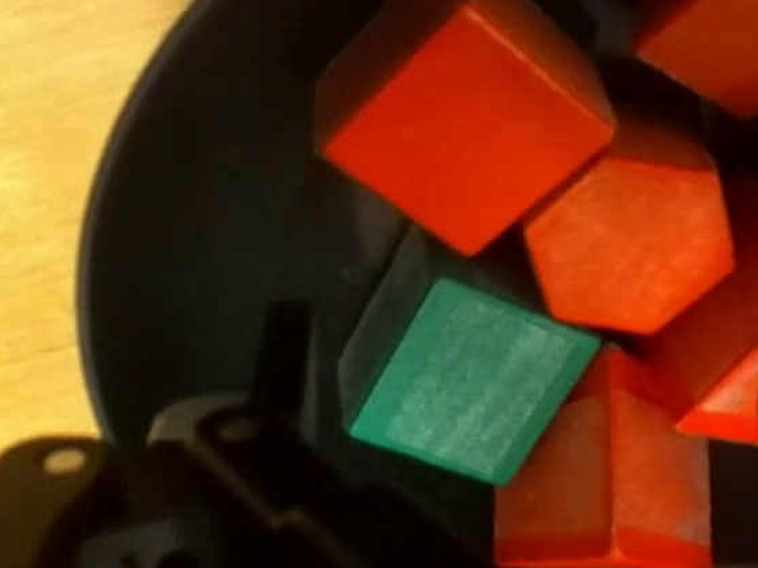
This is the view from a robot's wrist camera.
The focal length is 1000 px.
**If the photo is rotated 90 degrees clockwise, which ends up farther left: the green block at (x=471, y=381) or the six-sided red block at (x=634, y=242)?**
the green block

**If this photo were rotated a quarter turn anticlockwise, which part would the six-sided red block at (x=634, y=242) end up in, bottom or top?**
top

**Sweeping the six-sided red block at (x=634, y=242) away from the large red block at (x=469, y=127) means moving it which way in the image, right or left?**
right

